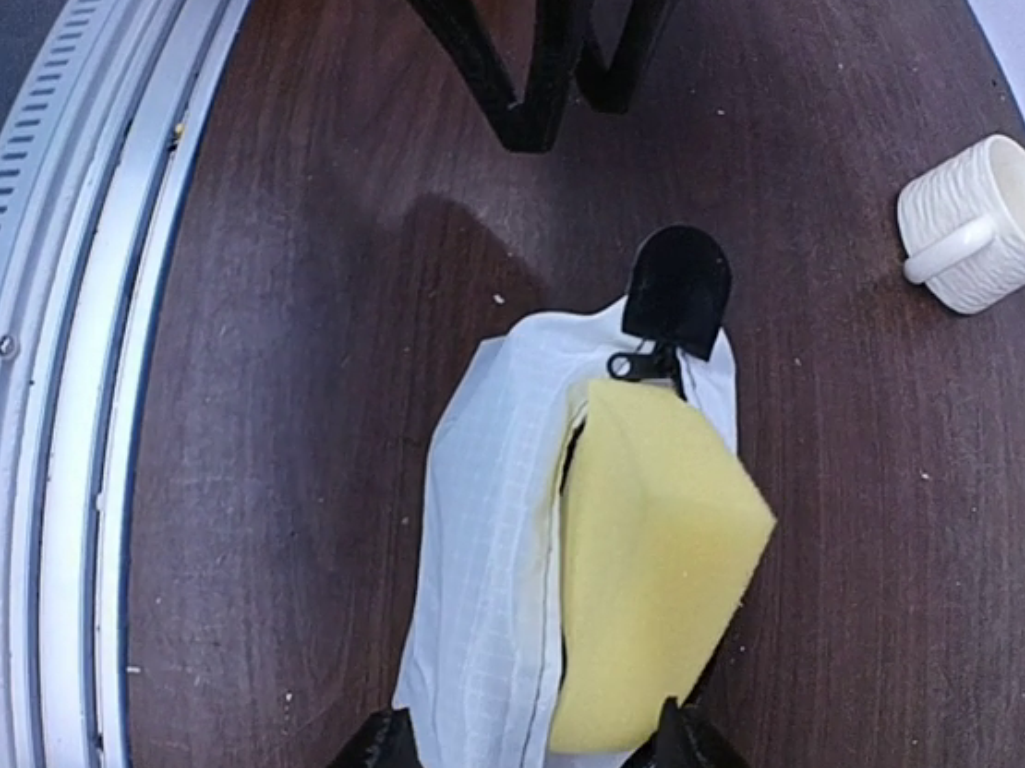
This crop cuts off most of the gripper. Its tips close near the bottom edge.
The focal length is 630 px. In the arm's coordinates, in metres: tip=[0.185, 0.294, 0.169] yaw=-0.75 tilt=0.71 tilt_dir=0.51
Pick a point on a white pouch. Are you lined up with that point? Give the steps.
White pouch: pixel (482, 658)
Spot straight below the gripper: (478, 680)
Error right in the image ~ 0.001 m
Error up in the image ~ 0.006 m
Image right, in the arm's axes = (cos(yaw), sin(yaw)) = (cos(-0.75), sin(-0.75)) = (0.732, -0.682)
Image up, in the arm's axes = (-sin(yaw), cos(yaw)) = (0.682, 0.732)
Move = error right * image right + error up * image up = 0.001 * (0.732, -0.682) + 0.006 * (0.682, 0.732) = (0.005, 0.004) m
Target = tip + move = (0.185, 0.294) + (0.005, 0.004) = (0.190, 0.298) m
Distance to move = sqrt(0.005**2 + 0.004**2) = 0.006 m
Lined up (within 0.02 m)? 0.006 < 0.02, so yes
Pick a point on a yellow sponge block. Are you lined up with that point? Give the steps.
Yellow sponge block: pixel (667, 519)
Spot straight below the gripper: (478, 680)
Error right in the image ~ 0.032 m
Error up in the image ~ 0.038 m
Image right, in the arm's axes = (cos(yaw), sin(yaw)) = (cos(-0.75), sin(-0.75)) = (0.732, -0.682)
Image up, in the arm's axes = (-sin(yaw), cos(yaw)) = (0.682, 0.732)
Move = error right * image right + error up * image up = 0.032 * (0.732, -0.682) + 0.038 * (0.682, 0.732) = (0.049, 0.006) m
Target = tip + move = (0.185, 0.294) + (0.049, 0.006) = (0.234, 0.300) m
Distance to move = sqrt(0.049**2 + 0.006**2) = 0.049 m
Lined up (within 0.02 m)? 0.049 >= 0.02, so no
